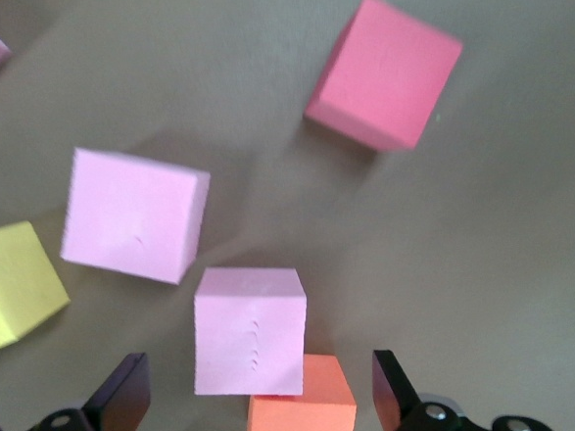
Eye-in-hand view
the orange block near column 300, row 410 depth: 8.7 inches
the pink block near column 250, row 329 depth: 8.3 inches
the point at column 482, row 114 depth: 10.5 inches
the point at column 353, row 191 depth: 10.5 inches
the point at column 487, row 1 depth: 10.1 inches
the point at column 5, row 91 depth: 9.4 inches
